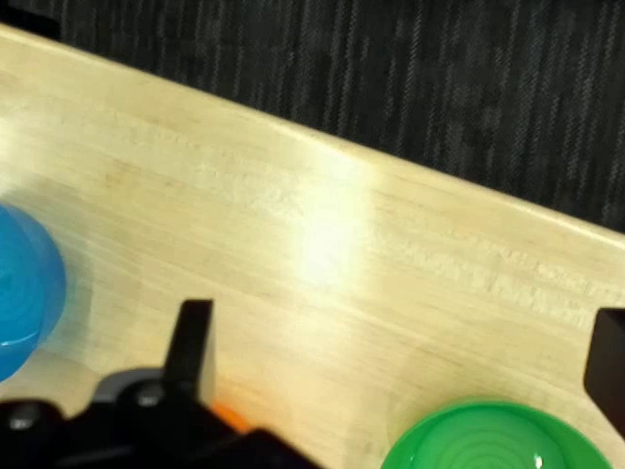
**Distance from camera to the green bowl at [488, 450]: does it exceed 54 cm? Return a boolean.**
false

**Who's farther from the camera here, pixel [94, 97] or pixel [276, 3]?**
pixel [276, 3]

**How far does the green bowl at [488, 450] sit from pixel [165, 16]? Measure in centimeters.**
106.3 cm

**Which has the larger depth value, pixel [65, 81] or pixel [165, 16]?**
pixel [165, 16]

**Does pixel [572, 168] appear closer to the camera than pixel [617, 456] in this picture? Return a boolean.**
false

